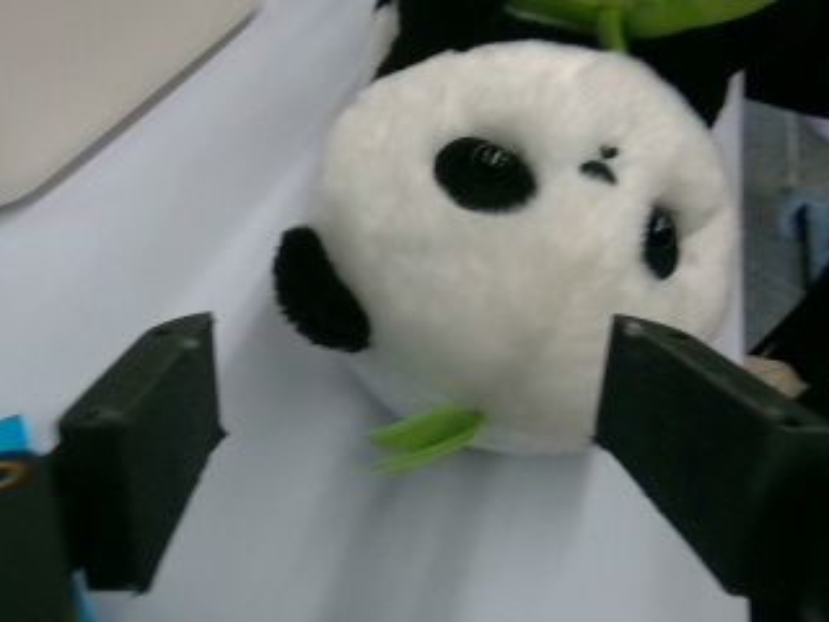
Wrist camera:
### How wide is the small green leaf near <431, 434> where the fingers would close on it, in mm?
11 millimeters

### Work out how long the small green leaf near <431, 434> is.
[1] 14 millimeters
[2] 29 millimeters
[2]

